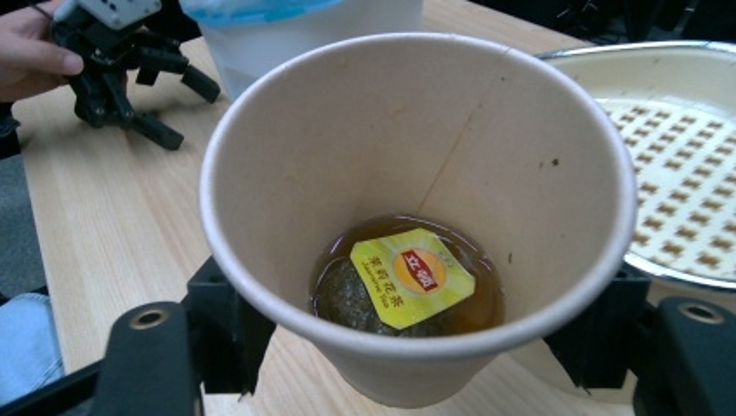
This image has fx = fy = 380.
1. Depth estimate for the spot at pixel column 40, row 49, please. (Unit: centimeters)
30.9 cm
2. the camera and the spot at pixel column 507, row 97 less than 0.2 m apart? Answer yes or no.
yes
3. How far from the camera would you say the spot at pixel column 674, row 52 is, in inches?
7.4 in
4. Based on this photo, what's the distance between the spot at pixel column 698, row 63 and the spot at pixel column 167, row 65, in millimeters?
427 mm
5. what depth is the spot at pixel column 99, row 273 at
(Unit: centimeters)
27.8 cm
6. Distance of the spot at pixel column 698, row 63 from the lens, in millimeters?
187 mm
